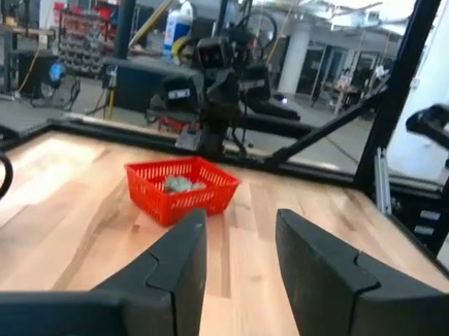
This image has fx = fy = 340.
Along the gripper's forward direction, how far do the fingertips have left to the red basket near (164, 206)? Use centimetres. Around 28.6 centimetres.
left or right for the red basket Left.
